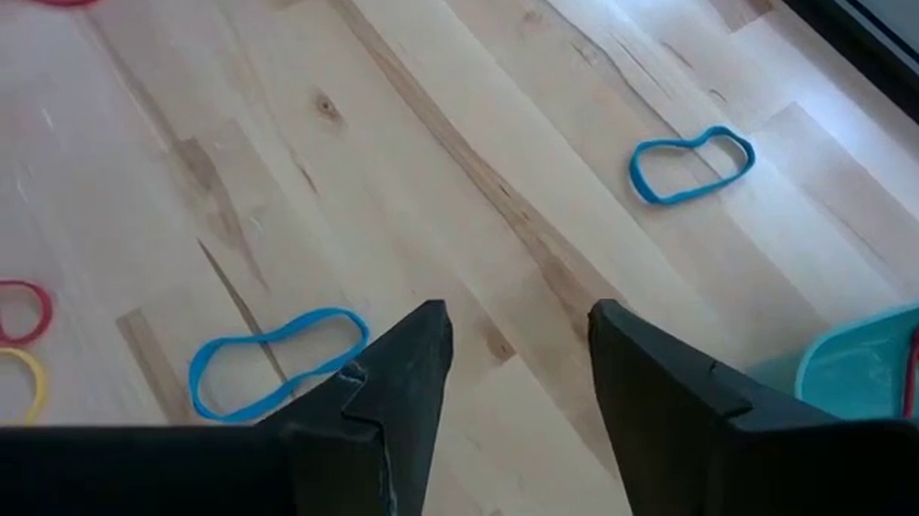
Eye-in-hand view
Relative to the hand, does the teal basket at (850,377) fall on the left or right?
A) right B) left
A) right
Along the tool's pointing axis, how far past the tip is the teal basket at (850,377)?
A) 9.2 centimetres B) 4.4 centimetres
A) 9.2 centimetres
